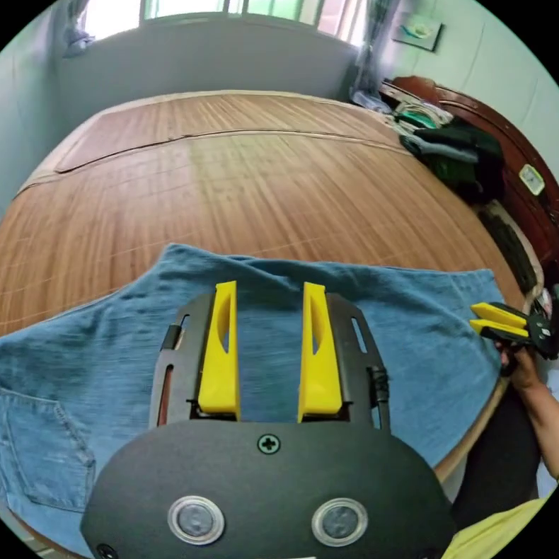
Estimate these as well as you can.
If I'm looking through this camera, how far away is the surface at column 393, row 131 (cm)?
90.1 cm
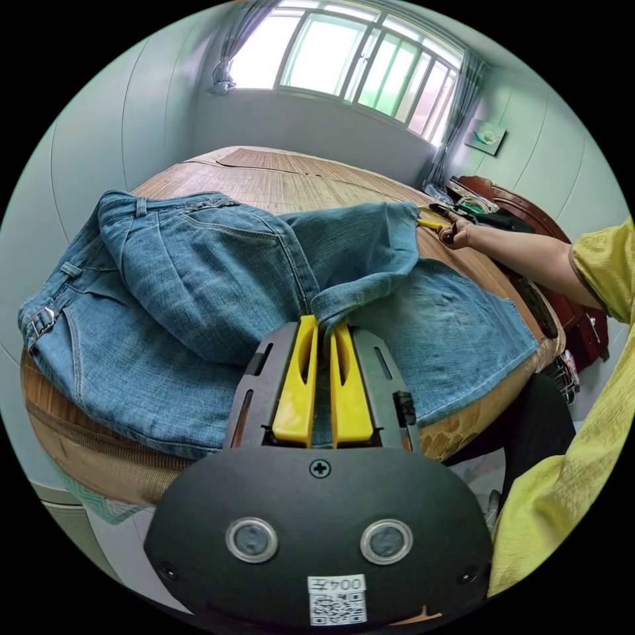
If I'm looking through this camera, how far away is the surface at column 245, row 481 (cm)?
4.1 cm
